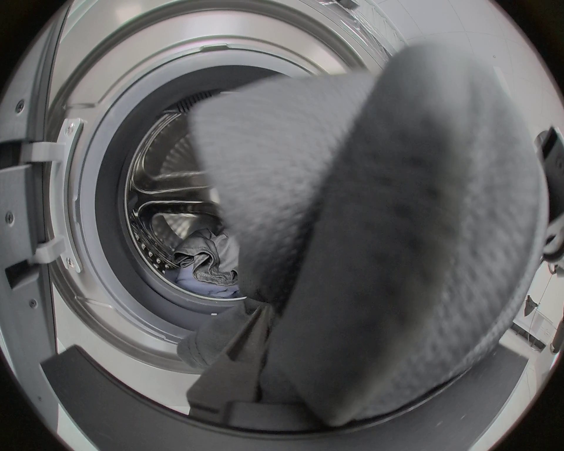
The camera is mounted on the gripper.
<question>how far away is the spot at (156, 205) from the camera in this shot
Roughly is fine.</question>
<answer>I'd say 13 inches.</answer>
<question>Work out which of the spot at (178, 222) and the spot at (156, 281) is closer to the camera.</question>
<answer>Going with the spot at (156, 281).</answer>
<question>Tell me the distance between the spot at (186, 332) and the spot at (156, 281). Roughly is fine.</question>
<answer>Just about 3 inches.</answer>
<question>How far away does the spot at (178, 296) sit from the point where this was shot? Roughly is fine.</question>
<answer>Depth: 7 inches.</answer>
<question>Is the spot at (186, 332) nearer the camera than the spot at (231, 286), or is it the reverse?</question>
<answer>The spot at (186, 332).</answer>
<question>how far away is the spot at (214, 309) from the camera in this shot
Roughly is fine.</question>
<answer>Maybe 8 inches.</answer>
